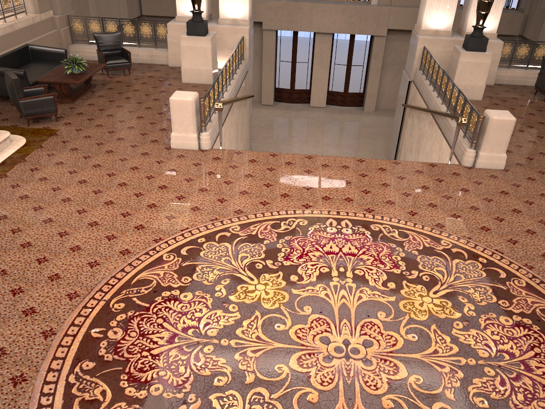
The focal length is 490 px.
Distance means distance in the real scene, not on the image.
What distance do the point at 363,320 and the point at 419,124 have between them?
7409 mm

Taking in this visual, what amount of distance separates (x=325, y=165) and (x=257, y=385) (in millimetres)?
4502

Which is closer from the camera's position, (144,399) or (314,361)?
(144,399)

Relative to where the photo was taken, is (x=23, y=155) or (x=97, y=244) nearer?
(x=97, y=244)

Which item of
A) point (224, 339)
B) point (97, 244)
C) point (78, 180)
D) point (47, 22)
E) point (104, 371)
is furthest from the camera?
point (47, 22)

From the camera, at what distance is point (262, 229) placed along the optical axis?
6.03m

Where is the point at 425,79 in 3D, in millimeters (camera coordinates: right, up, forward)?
(3444, 2800, 11459)

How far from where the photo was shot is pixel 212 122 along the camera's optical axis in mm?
8497

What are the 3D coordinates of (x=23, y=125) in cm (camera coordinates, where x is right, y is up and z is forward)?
(-432, 135, 879)

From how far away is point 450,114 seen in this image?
7.98 metres

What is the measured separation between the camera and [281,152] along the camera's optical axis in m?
15.9

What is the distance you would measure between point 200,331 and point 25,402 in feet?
4.92

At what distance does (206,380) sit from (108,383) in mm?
789

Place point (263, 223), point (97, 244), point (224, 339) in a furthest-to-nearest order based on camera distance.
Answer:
point (263, 223)
point (97, 244)
point (224, 339)

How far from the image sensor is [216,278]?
16.9 feet

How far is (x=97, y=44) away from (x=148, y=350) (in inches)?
367

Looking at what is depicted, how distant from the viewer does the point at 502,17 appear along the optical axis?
1774 centimetres

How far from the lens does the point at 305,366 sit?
161 inches

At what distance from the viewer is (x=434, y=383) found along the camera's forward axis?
3975 millimetres

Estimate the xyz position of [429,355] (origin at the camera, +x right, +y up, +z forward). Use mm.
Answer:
(1398, -1342, 4255)

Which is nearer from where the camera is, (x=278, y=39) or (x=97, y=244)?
(x=97, y=244)

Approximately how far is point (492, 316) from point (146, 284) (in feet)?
11.5

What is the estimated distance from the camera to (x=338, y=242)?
5.84m
